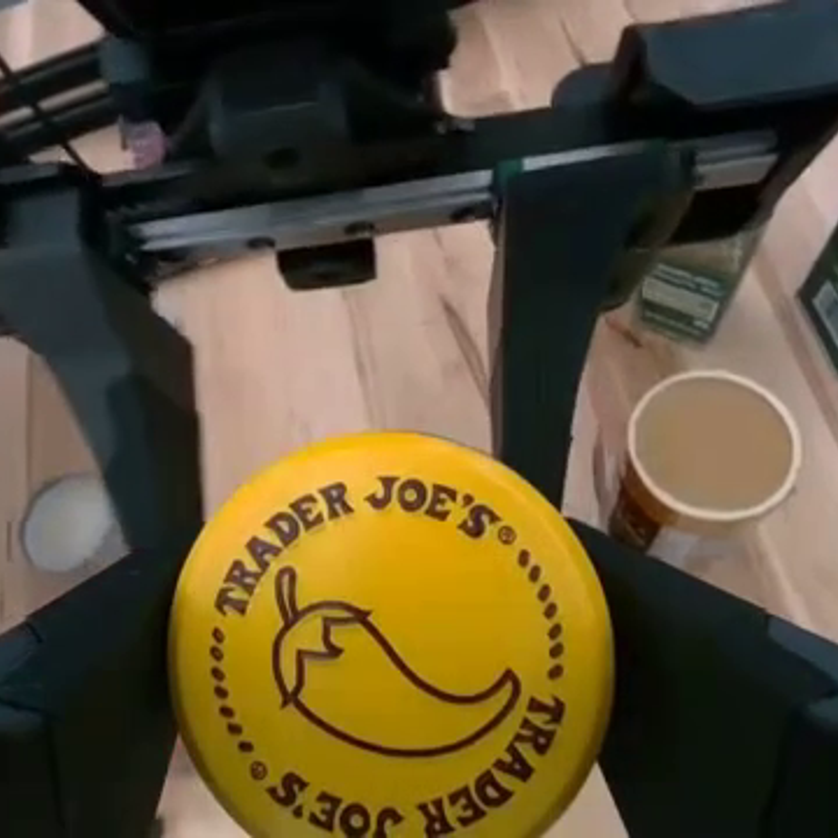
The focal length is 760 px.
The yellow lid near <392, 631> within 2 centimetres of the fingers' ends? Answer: no
